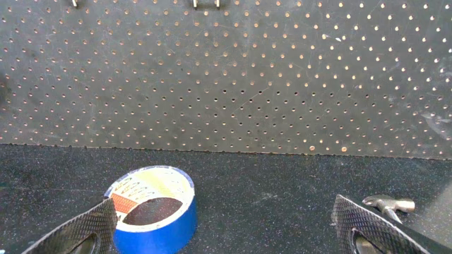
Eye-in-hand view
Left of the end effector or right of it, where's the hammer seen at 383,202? right
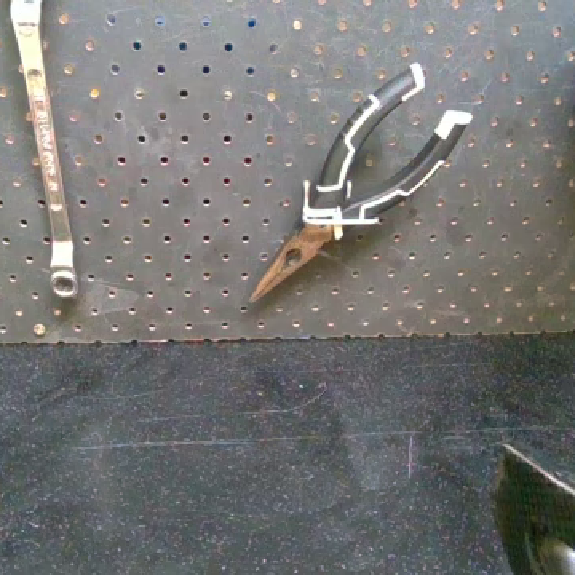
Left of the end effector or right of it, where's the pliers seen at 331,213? right
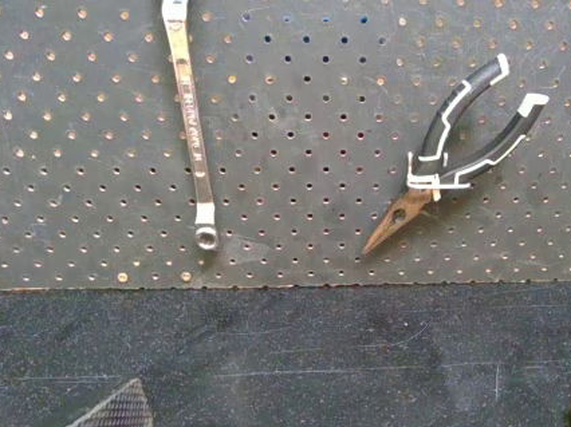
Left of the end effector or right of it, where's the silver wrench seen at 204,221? left
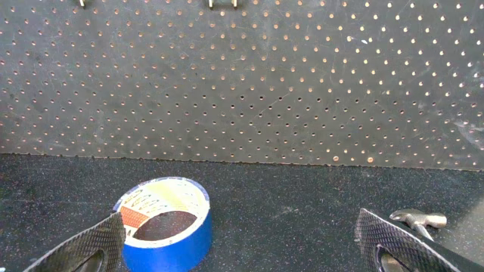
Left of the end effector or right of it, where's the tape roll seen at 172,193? left
